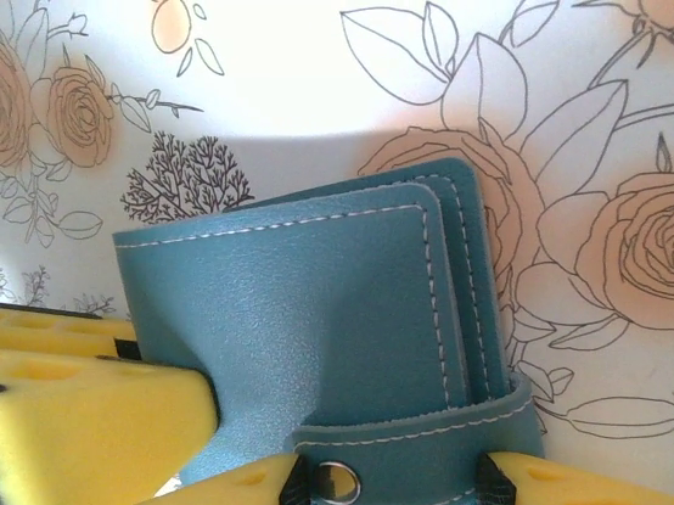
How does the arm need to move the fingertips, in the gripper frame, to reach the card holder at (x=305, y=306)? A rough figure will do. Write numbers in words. Left by two centimetres, then up by three centimetres, then forward by one centimetre.
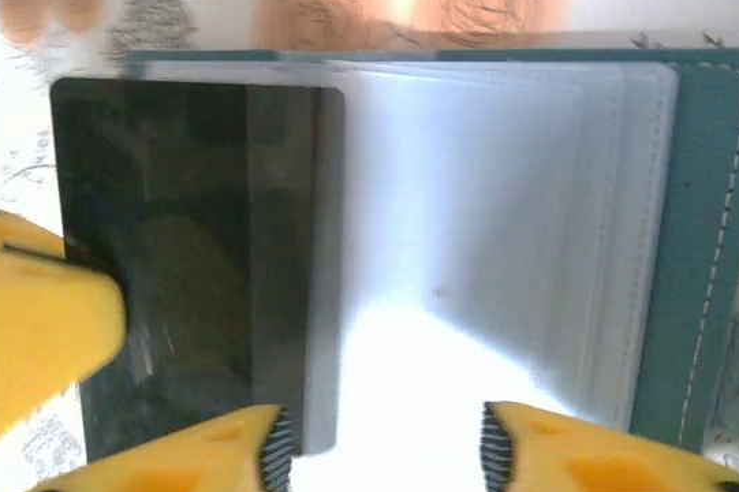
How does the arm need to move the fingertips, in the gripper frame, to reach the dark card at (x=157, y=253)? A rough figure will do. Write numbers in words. Left by four centimetres, then up by two centimetres, then forward by two centimetres.
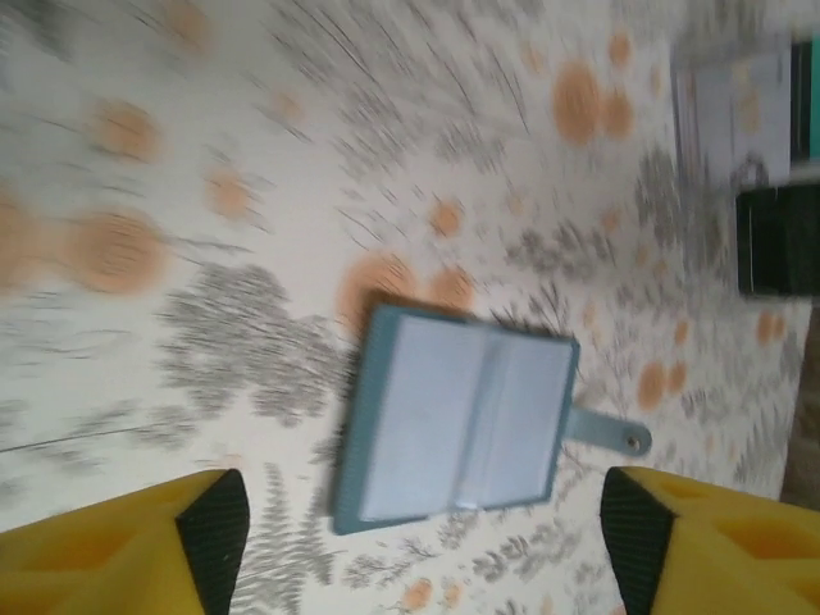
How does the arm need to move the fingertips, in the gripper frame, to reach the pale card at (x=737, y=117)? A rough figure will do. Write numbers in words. Right by twenty-two centimetres, then up by four centimetres, then forward by twenty-nine centimetres.
